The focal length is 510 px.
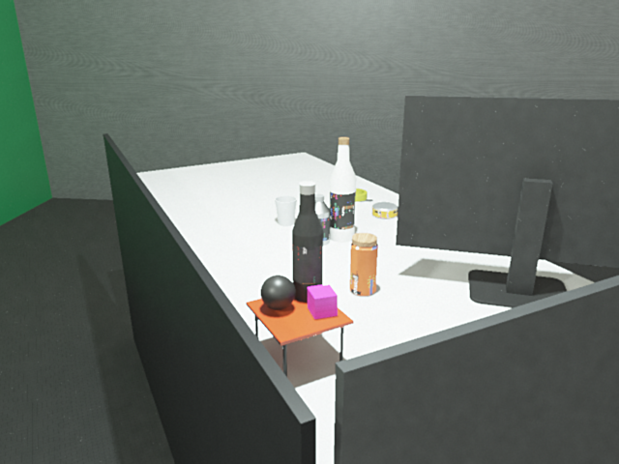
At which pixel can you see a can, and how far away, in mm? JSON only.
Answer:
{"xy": [384, 210], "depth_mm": 1689}

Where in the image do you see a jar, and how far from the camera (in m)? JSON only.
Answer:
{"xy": [364, 264], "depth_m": 1.182}

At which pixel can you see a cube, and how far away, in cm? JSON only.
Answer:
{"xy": [322, 302], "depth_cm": 92.8}

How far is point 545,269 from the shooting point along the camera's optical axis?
4.454 ft

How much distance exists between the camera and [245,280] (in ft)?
4.24

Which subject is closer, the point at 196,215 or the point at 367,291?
the point at 367,291

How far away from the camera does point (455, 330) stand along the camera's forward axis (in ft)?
2.17

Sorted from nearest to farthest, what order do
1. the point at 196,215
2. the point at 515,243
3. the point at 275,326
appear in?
the point at 275,326
the point at 515,243
the point at 196,215

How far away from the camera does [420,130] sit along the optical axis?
3.800ft

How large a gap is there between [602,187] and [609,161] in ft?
0.18

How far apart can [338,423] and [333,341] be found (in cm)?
43.0

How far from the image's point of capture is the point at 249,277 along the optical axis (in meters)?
1.31

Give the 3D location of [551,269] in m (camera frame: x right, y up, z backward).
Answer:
(0.627, -0.096, -1.358)

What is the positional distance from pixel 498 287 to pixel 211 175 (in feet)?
4.45

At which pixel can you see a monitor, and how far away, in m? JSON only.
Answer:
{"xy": [545, 184], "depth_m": 1.108}

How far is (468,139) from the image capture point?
3.738ft

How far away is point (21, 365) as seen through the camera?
7.579 feet

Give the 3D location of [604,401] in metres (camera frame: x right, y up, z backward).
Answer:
(0.494, -0.284, -0.880)

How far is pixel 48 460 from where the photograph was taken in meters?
1.80

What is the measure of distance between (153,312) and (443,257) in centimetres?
90.7
